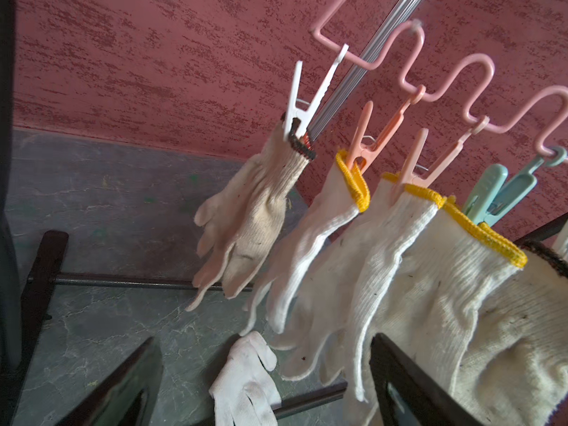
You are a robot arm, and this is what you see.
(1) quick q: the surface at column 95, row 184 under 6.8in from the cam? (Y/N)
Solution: N
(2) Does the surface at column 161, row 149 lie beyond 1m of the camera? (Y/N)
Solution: N
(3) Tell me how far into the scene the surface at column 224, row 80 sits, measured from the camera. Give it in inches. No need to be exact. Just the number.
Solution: 21
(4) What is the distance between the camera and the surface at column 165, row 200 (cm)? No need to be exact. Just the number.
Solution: 48
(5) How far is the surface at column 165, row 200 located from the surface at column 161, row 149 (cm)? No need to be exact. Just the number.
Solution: 16
